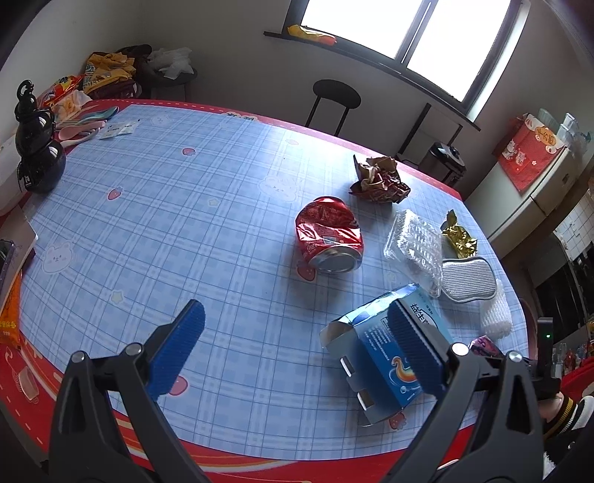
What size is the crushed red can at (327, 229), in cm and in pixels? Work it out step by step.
Actual size ≈ 10.2 cm
Edge pixels: (321, 196), (336, 272)
Size in pixels = √((336 - 321)² + (272 - 196)²) = 77 px
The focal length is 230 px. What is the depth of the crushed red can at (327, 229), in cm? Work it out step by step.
Distance from the camera = focal length · actual size / size in pixels = 230 · 10.2 / 77 = 30.5 cm
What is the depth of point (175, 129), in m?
0.405
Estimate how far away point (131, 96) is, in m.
0.573
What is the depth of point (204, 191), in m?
0.324
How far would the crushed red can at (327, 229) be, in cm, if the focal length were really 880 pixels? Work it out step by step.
Distance from the camera = focal length · actual size / size in pixels = 880 · 10.2 / 77 = 116.6 cm
